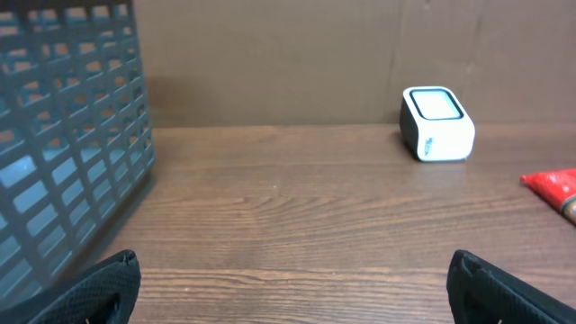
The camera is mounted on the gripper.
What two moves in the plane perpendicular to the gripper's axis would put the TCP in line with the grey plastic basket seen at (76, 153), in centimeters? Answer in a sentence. In the gripper's own frame, pointing the fingers straight at the grey plastic basket seen at (76, 153) calls for a shift of 19.3 cm left and 3.6 cm down.
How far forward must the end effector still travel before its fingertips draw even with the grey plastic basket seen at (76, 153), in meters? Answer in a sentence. The forward distance from the fingertips along the gripper's pointing direction to the grey plastic basket seen at (76, 153) is 0.169 m.
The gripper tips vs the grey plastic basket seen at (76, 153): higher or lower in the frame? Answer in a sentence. The gripper tips are lower in the frame.
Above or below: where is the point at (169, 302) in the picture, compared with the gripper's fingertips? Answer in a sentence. The point at (169, 302) appears below the gripper's fingertips in the picture.
